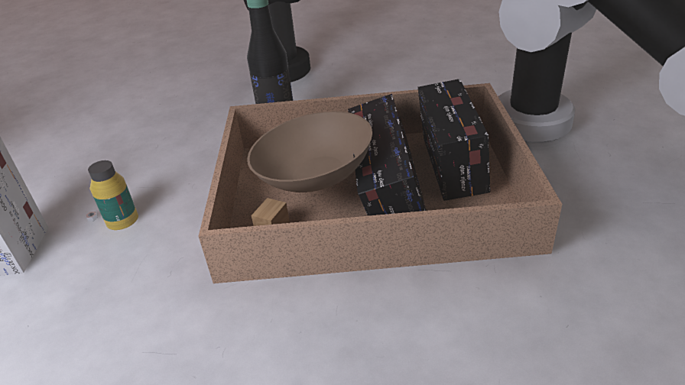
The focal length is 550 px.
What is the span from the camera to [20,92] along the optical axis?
44.10 inches

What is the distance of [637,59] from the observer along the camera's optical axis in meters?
1.030

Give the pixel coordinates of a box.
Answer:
(455,140)

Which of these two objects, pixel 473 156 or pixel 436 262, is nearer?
pixel 436 262

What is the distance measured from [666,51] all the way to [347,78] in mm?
550

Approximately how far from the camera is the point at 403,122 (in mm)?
860

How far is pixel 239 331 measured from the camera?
1.917 feet

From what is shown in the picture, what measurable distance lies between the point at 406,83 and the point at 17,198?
660 mm

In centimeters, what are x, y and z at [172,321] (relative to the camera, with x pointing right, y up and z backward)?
(-18.8, -14.3, -60.2)

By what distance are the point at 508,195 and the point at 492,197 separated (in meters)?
0.022

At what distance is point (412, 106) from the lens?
0.843 meters

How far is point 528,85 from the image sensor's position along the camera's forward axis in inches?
31.69

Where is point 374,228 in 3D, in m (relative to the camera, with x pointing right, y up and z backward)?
(0.035, -0.040, -0.605)

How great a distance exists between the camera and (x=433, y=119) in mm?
724

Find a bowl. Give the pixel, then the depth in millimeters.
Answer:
(311, 151), 748 millimeters

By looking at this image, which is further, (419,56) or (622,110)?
(419,56)

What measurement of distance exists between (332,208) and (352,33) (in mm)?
637

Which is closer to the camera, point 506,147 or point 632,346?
point 632,346

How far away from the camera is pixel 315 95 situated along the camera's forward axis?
3.308 ft

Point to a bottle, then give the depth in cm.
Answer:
(112, 195), 70.6 cm
